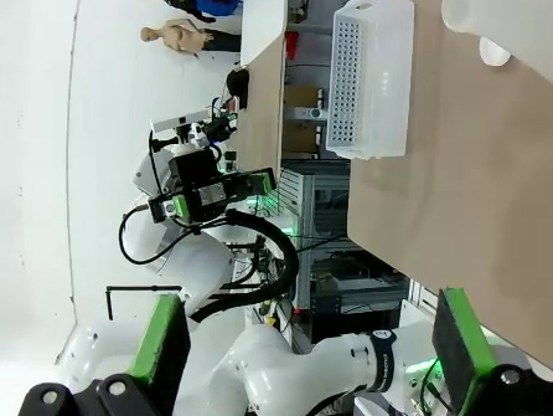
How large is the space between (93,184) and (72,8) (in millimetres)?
1706

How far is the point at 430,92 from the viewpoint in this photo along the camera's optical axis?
647 mm

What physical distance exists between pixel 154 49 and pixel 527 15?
407.3 centimetres

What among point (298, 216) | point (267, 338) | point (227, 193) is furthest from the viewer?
point (298, 216)

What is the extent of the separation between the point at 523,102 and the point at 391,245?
0.39 m

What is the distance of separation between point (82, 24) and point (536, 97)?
4.22 metres

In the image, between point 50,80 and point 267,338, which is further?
point 50,80

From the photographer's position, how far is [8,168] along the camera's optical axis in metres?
3.79

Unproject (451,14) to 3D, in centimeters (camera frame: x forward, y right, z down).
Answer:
(33.0, 14.6, -16.1)

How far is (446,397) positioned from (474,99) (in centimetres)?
54.7

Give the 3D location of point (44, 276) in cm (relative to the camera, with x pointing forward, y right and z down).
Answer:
(405.5, -232.7, 70.0)

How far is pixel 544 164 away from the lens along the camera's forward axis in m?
0.42

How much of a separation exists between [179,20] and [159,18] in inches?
7.58

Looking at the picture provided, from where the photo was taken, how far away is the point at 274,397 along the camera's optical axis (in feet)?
2.35

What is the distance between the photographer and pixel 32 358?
4.03 metres

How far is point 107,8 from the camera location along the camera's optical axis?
3.73 meters

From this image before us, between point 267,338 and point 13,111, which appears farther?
point 13,111

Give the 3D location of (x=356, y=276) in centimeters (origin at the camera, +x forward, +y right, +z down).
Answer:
(225.4, 40.7, 35.1)

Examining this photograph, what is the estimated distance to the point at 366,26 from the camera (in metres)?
0.85

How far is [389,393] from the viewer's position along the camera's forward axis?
810mm

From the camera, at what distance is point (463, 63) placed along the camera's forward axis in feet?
1.85

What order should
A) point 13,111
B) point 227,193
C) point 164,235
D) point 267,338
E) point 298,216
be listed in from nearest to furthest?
point 227,193, point 164,235, point 267,338, point 298,216, point 13,111

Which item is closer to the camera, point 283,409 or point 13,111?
point 283,409
